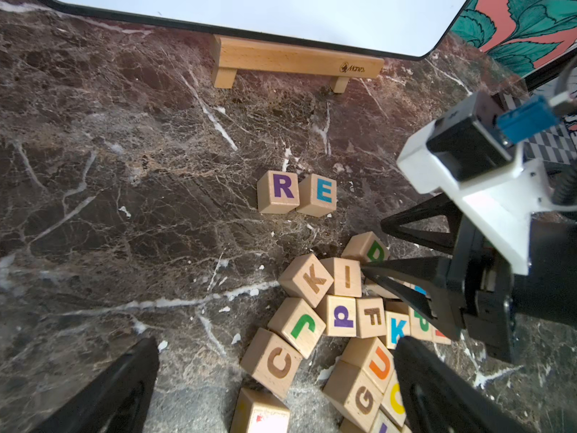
| range to the point at (85, 34) (cm) | 19 |
| the point at (85, 34) → the point at (132, 271) length (cm) | 19 |
| the point at (299, 15) depth value (cm) | 21 |
| farther of the point at (198, 106) and the point at (7, 133) | point at (198, 106) |
| the point at (198, 106) to the point at (299, 15) dist (cm) | 12 |
| the point at (140, 262) depth (cm) | 17 |
